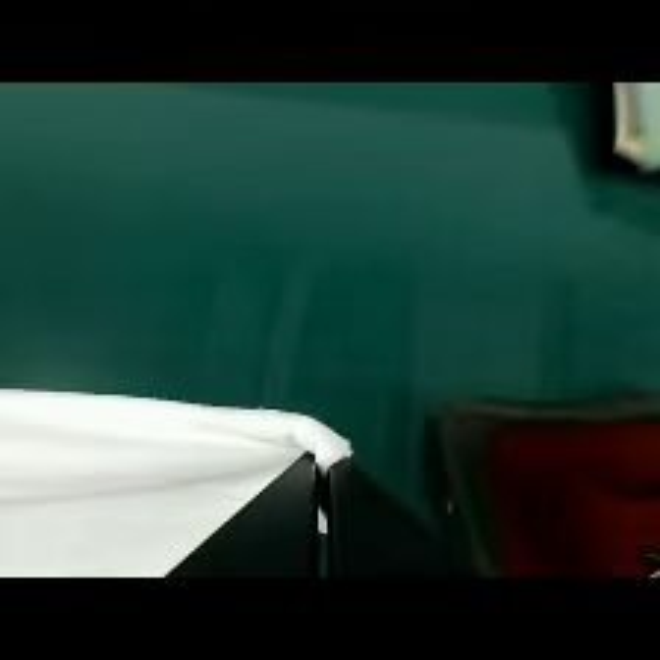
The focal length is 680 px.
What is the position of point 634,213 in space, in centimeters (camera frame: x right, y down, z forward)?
(32.6, -14.3, 63.4)

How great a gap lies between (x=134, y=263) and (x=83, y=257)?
0.147 ft

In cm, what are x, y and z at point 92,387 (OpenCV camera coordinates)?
(-16.5, 1.8, 57.5)

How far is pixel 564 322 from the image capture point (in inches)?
23.70

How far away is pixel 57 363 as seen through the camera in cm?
57.9

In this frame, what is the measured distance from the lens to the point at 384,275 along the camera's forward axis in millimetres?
610

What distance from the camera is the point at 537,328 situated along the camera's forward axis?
60.0 centimetres

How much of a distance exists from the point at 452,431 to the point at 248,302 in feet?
0.681

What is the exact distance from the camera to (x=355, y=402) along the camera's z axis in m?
0.579

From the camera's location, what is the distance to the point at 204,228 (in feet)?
2.019

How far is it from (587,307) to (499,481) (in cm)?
19.1

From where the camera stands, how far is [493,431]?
0.548 meters

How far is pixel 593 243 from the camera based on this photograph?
0.625 metres

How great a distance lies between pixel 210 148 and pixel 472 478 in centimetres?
38.3

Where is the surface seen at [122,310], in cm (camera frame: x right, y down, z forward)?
(-14.4, -4.9, 59.2)

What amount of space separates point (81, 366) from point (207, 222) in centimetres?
17.3

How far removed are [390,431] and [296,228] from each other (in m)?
0.204

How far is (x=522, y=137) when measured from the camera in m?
0.656
